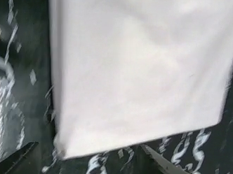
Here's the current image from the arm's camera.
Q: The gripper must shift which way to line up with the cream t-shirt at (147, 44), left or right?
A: The cream t-shirt at (147, 44)? right.
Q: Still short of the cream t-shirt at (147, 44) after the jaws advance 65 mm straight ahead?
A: Yes.
